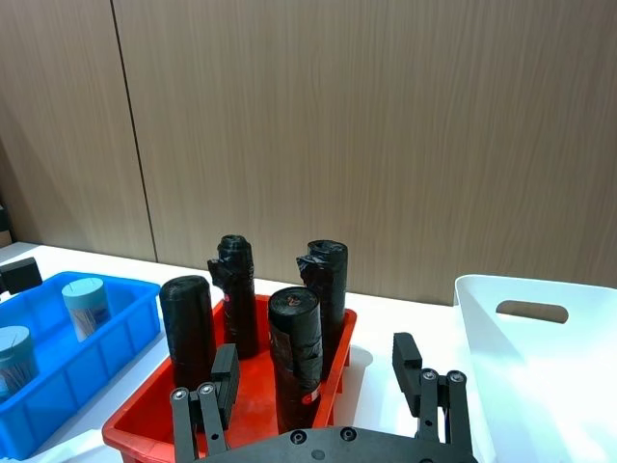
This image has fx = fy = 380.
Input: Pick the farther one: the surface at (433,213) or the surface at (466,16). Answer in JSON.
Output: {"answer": "surface at (433,213)"}
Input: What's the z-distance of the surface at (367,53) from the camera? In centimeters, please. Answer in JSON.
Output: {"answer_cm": 51.2}
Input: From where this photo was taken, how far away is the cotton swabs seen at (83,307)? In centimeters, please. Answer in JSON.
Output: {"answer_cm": 49.3}
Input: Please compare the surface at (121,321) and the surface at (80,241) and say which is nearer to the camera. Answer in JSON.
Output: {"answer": "surface at (121,321)"}
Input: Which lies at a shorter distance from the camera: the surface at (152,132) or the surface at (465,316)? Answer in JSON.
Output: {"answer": "surface at (465,316)"}
